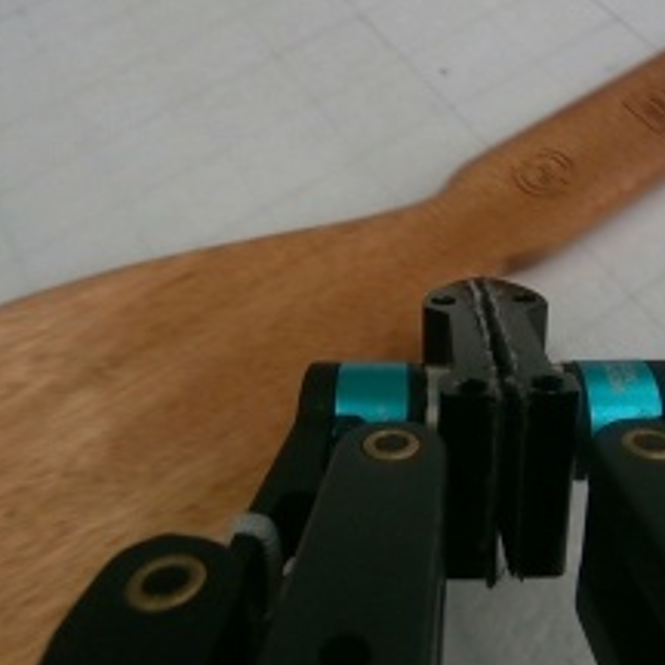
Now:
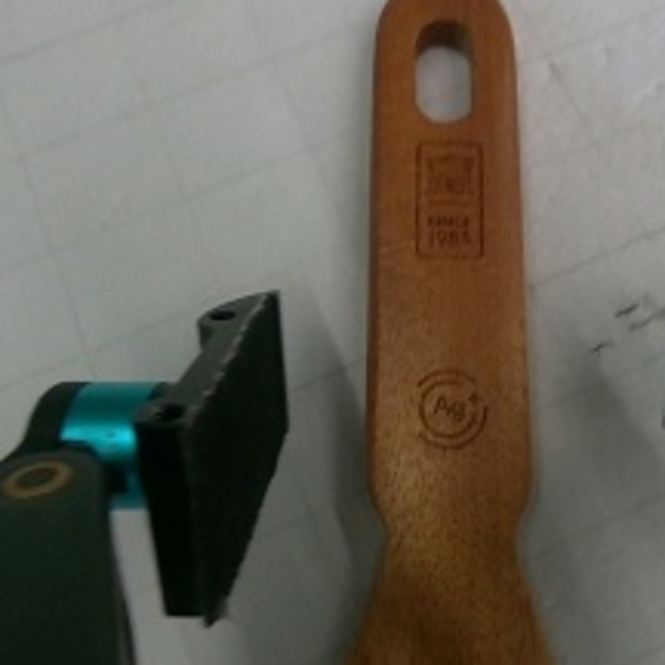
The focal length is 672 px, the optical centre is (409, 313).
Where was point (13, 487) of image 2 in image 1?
on the gripper
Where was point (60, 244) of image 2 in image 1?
out of view
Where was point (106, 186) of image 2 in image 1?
out of view
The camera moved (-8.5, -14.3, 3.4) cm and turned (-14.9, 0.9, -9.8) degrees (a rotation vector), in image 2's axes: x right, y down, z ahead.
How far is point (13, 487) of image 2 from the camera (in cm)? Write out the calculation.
Match in image 1: it moves with the camera, so can't triangulate
Estimated depth ≈ 6.0 cm
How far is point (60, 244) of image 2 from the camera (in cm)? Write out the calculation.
Match in image 1: out of view, so can't triangulate
Estimated depth ≈ 11.5 cm
